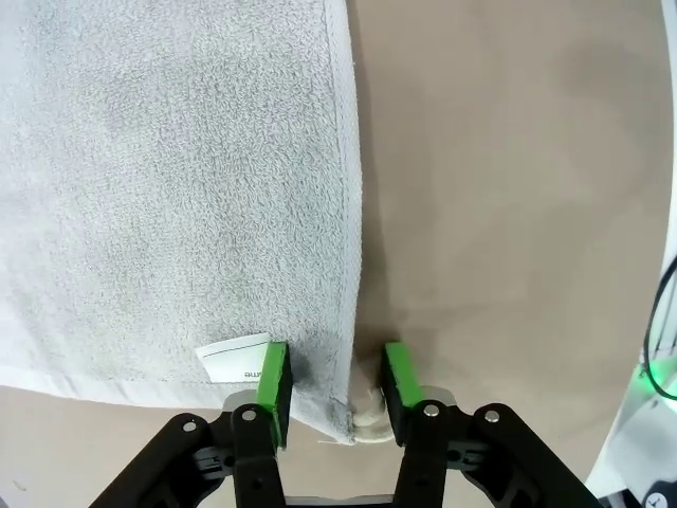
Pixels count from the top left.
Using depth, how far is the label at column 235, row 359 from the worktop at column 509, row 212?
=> distance from the label at column 235, row 359 to the worktop at column 509, row 212 is roughly 0.125 m
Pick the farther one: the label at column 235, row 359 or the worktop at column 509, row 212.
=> Of the label at column 235, row 359 and the worktop at column 509, row 212, the one sitting further away is the label.
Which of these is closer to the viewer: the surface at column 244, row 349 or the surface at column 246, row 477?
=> Of the two, the surface at column 244, row 349 and the surface at column 246, row 477, the one nearest the camera is the surface at column 246, row 477.
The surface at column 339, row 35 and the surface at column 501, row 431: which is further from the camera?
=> Comparing the surface at column 339, row 35 with the surface at column 501, row 431, the object at greater depth is the surface at column 339, row 35.
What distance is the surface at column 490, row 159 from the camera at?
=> The estimated depth of the surface at column 490, row 159 from the camera is 0.124 m.
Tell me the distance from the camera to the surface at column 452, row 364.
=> The z-distance from the camera to the surface at column 452, row 364 is 0.152 m.
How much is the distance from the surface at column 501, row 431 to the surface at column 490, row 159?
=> Straight-line distance, the surface at column 501, row 431 to the surface at column 490, row 159: 0.089 m.
